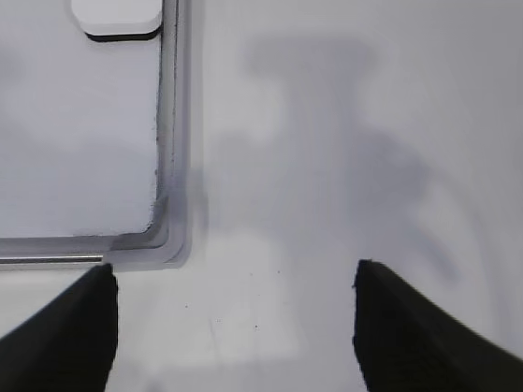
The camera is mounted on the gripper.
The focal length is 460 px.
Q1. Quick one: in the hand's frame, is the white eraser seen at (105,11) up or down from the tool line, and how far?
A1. up: 5.6 cm

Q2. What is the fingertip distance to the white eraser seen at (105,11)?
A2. 27.3 cm

